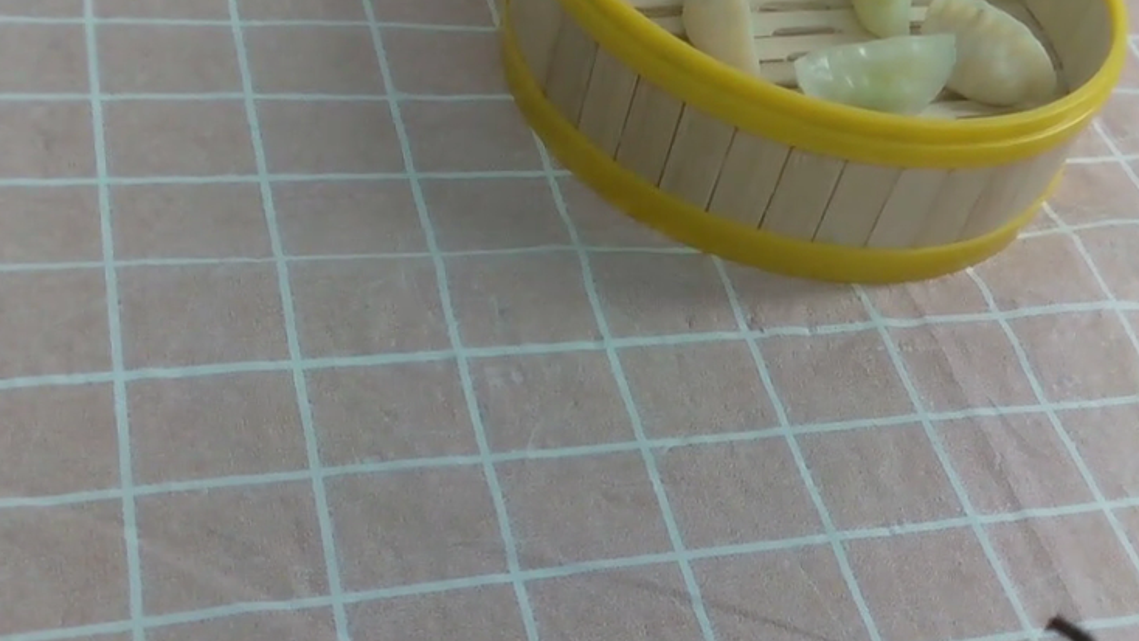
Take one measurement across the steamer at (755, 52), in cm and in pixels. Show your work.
Real size ≈ 21.6 cm
Endpoints: (503, 52), (1125, 52)
Size in pixels = 1125 - 503 = 622 px
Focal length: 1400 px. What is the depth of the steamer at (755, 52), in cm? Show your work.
Depth = focal length * real size / size in pixels = 1400 * 21.6 / 622 = 48.6 cm
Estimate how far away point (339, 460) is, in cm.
39.2
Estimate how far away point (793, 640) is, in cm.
39.1
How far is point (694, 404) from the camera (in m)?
0.44
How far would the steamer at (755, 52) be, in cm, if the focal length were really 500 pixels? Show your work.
Depth = focal length * real size / size in pixels = 500 * 21.6 / 622 = 17.4 cm
